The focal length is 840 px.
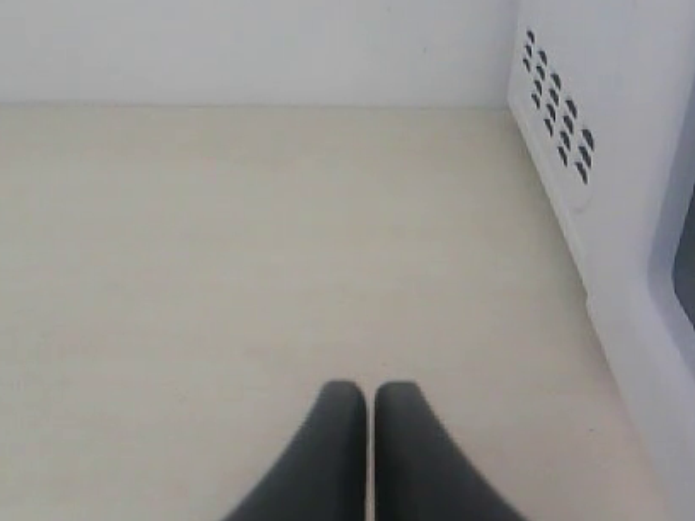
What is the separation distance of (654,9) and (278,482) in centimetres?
32.6

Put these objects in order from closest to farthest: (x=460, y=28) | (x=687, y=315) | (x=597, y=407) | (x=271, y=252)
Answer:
1. (x=687, y=315)
2. (x=597, y=407)
3. (x=271, y=252)
4. (x=460, y=28)

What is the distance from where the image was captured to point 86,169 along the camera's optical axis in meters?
0.591

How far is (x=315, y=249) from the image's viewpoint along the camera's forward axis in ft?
1.654

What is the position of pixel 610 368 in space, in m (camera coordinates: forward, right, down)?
(0.413, 0.131, 0.054)

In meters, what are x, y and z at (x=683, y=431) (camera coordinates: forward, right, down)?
(0.319, 0.129, 0.065)

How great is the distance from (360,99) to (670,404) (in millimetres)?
404

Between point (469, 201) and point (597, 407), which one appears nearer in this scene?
point (597, 407)

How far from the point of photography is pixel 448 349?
42.5 centimetres

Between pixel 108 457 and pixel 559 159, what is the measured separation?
29.7cm

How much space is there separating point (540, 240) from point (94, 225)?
277mm

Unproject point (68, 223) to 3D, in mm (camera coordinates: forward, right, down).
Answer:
(529, -173, -23)

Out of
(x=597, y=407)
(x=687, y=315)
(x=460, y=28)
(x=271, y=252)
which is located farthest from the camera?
(x=460, y=28)

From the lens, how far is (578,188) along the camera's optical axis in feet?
1.497

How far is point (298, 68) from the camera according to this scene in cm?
65.4

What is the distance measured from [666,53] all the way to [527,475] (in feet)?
0.609

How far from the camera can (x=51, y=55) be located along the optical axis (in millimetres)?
647

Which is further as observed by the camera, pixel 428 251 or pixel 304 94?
pixel 304 94

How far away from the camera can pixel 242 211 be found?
542 millimetres

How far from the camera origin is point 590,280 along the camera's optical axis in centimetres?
43.7

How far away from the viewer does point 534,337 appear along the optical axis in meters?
0.434

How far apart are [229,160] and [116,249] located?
129 mm

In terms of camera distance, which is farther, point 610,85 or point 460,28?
point 460,28
